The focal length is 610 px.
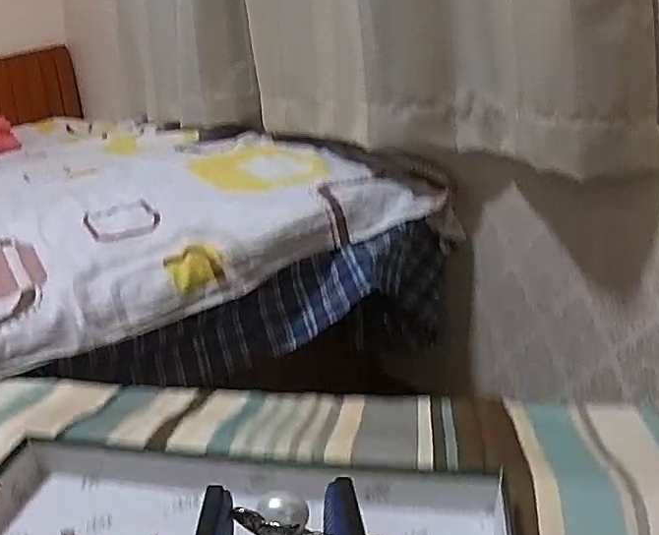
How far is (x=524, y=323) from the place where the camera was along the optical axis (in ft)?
3.190

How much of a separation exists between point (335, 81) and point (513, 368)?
1.921ft

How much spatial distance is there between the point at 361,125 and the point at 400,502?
0.735 meters

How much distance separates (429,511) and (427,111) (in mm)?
698

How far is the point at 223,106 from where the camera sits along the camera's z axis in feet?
4.405

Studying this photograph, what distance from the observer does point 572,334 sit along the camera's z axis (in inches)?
35.16

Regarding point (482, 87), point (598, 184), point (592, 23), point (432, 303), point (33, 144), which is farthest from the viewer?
point (33, 144)

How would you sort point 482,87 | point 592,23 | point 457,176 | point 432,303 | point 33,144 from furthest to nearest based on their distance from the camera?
point 33,144 → point 432,303 → point 457,176 → point 482,87 → point 592,23

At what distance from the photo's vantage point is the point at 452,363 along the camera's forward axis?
1.133 metres

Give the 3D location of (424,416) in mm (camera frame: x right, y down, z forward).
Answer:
(77, 117, 466)

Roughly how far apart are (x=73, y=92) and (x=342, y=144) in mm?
1890

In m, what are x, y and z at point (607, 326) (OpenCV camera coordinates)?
(0.420, 0.077, 0.838)

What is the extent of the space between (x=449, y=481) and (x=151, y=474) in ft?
0.635

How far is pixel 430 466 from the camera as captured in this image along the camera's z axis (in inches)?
13.42

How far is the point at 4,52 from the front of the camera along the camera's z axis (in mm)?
2346

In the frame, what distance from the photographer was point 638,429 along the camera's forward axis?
0.439 metres

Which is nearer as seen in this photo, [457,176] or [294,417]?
[294,417]

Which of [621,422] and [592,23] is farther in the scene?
[592,23]

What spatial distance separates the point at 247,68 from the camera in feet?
4.321

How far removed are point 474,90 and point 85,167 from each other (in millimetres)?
881

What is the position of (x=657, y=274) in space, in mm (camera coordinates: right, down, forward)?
(457, -5, 751)

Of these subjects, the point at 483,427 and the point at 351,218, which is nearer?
the point at 483,427

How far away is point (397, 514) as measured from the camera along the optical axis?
1.129 feet
